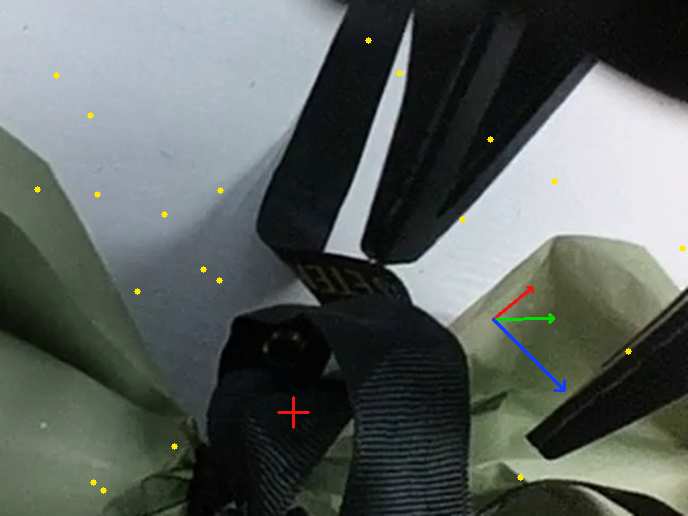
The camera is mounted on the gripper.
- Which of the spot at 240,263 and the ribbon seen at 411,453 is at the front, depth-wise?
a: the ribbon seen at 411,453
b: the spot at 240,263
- a: the ribbon seen at 411,453
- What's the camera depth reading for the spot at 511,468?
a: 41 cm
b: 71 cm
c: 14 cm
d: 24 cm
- c: 14 cm
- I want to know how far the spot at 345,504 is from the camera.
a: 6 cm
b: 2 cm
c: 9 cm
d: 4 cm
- c: 9 cm
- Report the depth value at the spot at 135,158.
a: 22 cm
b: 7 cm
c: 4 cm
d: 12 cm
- a: 22 cm
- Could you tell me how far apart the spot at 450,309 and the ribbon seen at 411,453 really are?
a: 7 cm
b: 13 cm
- b: 13 cm
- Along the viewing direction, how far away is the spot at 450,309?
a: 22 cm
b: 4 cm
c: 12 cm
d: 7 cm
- a: 22 cm
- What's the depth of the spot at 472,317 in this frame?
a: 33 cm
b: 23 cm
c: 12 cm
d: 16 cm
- d: 16 cm
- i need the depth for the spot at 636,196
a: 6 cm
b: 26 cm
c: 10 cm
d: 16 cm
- b: 26 cm
